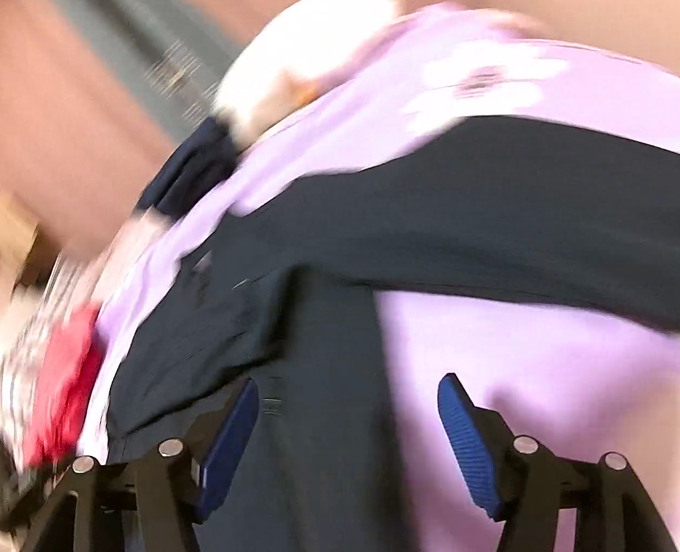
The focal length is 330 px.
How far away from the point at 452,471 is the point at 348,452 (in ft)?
0.20

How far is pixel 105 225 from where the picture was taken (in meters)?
1.40

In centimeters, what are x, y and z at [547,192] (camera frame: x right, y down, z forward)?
(13.0, -5.5, 17.7)

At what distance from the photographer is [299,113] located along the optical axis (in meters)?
0.62

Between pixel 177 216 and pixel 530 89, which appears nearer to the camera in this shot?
pixel 530 89

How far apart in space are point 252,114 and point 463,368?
73.1 centimetres

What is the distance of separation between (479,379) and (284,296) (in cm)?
19.6

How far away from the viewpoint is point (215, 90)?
1.14m

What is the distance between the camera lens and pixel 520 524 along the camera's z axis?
45mm

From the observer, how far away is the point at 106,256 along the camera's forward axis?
123.6cm

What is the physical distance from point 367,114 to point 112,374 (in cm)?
78.0

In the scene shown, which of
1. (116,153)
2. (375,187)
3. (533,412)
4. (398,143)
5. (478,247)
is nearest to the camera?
(533,412)

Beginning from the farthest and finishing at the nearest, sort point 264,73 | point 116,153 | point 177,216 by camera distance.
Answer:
point 116,153 → point 177,216 → point 264,73

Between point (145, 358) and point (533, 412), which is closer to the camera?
point (533, 412)

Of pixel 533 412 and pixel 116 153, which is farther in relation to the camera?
pixel 116 153

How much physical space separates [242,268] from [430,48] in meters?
0.52

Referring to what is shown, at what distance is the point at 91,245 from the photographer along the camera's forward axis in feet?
4.74

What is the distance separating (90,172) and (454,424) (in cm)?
173.4

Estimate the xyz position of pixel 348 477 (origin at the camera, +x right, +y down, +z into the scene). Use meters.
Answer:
(0.004, 0.113, 0.164)

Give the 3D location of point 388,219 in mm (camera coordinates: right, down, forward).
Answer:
(37, -44, 253)

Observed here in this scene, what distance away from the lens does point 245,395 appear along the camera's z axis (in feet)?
0.32

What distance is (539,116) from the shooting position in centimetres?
26.8

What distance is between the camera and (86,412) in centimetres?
64.3
